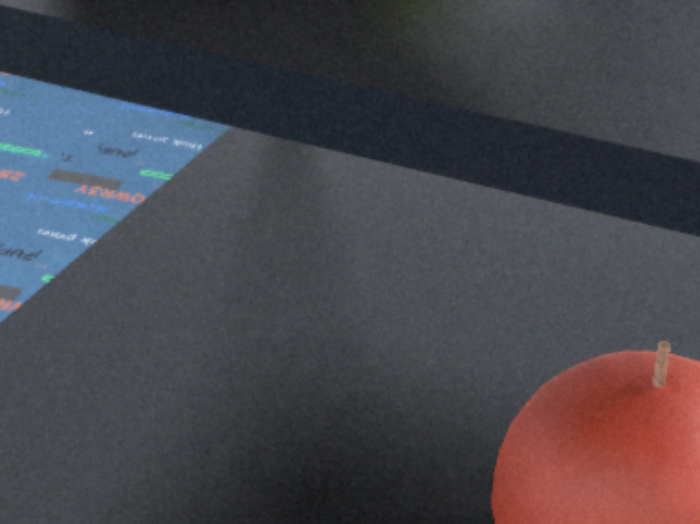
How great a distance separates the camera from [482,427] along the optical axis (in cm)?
45.7

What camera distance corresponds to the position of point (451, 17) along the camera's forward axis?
314 mm

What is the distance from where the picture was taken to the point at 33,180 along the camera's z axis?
2812 millimetres

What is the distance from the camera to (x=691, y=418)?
361 millimetres
